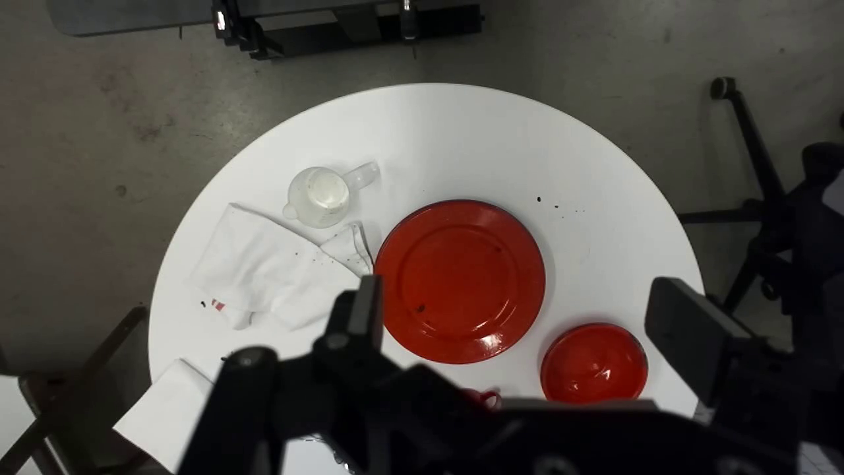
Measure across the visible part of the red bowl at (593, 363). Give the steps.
Real size ≈ 16.4 cm
Edge pixels: (542, 363), (647, 363)
Apparent size = 647 − 542 = 105 px
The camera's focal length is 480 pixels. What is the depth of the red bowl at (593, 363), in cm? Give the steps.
Distance from the camera = focal length × real size / apparent size = 480 × 16.4 / 105 = 75.0 cm
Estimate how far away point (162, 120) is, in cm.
142.3
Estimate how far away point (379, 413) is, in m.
0.091
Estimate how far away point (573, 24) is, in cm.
137.0
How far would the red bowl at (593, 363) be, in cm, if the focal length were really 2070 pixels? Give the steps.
Distance from the camera = focal length × real size / apparent size = 2070 × 16.4 / 105 = 323.3 cm
